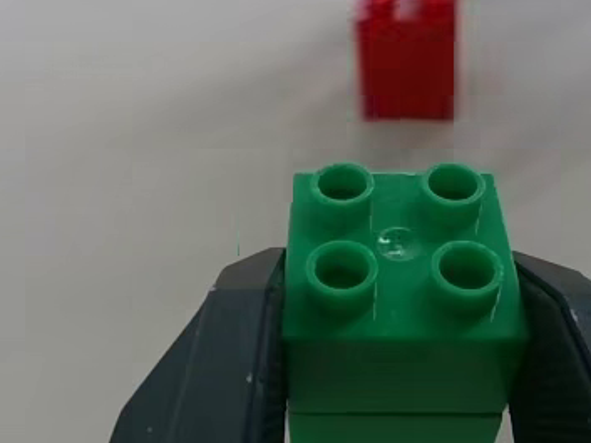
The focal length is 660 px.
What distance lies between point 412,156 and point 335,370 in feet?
0.461

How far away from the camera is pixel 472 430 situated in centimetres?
9.1

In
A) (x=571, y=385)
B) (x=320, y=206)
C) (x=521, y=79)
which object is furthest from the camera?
(x=521, y=79)

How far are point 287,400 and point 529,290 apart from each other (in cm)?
3.5

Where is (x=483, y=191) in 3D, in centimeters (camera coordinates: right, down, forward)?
(2.6, -0.4, 8.9)

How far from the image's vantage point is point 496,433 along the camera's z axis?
0.091 m

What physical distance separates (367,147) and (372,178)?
0.410ft

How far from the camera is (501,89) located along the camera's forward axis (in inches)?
9.08

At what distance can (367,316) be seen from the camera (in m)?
0.081

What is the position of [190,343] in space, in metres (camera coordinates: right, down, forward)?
(-0.011, 0.013, 0.071)

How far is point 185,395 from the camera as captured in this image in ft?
0.215

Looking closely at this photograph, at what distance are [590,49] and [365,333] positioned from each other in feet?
0.669

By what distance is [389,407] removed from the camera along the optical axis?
89mm

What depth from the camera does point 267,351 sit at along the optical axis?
7.1 centimetres

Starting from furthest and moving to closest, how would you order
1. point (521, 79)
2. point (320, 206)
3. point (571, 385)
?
1. point (521, 79)
2. point (320, 206)
3. point (571, 385)

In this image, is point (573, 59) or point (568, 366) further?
point (573, 59)

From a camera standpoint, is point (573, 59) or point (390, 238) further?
point (573, 59)

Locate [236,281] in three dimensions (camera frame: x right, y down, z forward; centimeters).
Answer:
(-0.7, 0.8, 8.3)

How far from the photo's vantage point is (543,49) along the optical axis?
0.797 feet

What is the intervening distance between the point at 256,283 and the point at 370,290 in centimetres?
1.4

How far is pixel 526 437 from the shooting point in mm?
80

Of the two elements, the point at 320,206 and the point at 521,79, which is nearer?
the point at 320,206
